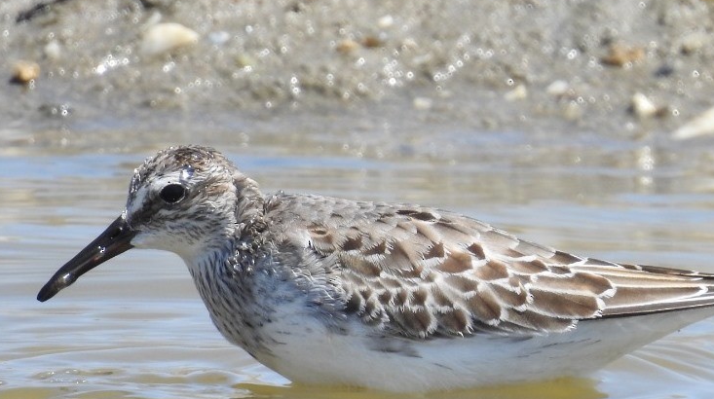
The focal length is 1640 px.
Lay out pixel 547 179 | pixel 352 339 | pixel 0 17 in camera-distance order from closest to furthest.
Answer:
pixel 352 339
pixel 547 179
pixel 0 17

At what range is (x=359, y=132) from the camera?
509 inches

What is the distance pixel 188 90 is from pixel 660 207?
434cm

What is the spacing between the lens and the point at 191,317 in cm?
878

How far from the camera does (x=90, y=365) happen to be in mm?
7785

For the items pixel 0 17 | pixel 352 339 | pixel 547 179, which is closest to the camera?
pixel 352 339

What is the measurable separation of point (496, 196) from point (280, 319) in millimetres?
4153

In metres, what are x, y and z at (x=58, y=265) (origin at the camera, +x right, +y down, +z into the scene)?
(-1.72, 0.38, 9.51)

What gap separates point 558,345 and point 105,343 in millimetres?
2291

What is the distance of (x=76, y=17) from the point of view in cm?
1387

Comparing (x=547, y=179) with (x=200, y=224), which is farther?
(x=547, y=179)

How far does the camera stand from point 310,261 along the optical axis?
7.39 metres

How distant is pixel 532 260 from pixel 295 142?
17.2ft

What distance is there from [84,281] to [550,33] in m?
5.65

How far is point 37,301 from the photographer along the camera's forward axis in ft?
28.9

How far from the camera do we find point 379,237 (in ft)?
24.8

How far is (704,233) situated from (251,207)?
360 cm

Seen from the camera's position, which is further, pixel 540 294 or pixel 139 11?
pixel 139 11

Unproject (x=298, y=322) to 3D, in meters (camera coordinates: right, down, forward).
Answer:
(-0.26, 0.54, 7.25)

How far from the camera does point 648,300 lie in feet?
24.3

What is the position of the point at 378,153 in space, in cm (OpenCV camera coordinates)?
(16, -35, 1242)

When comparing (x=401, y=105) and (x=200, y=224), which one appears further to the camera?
(x=401, y=105)

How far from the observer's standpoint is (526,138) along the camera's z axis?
12811mm
